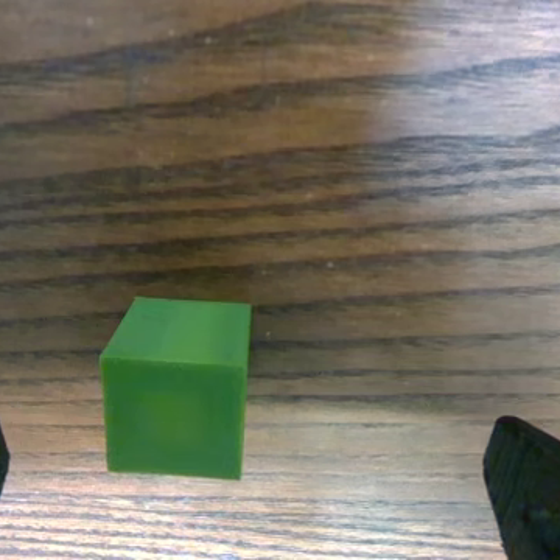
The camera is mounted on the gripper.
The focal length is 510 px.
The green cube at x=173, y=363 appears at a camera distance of 8.8 cm.
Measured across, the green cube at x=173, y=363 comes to 2.5 cm.
